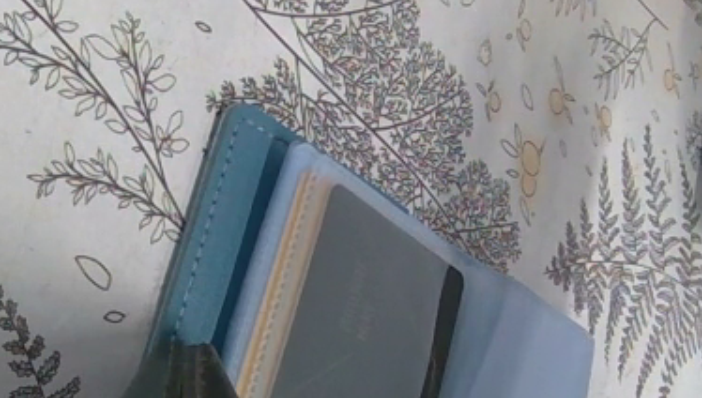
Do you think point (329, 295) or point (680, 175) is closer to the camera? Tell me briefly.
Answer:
Point (329, 295) and point (680, 175) differ in depth, and the closer of them is point (329, 295).
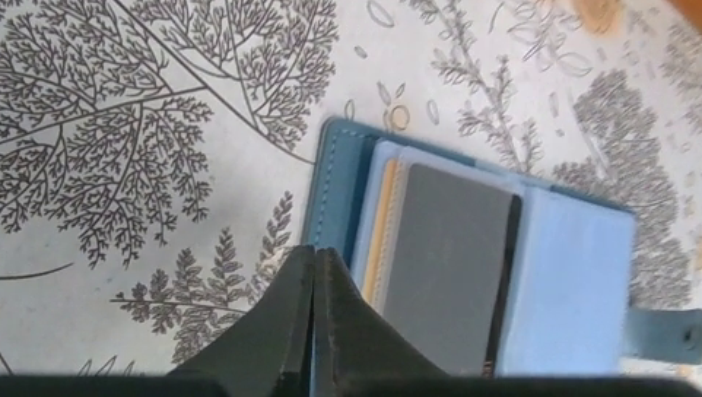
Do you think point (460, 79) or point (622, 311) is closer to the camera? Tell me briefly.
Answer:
Point (460, 79) and point (622, 311) differ in depth, and the closer of them is point (460, 79).
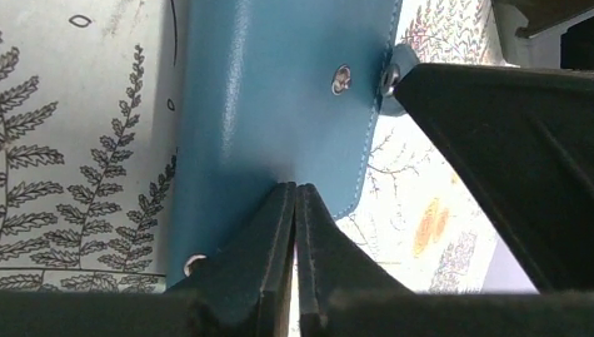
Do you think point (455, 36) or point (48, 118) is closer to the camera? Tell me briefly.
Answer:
Point (455, 36) and point (48, 118) differ in depth, and the closer of them is point (48, 118).
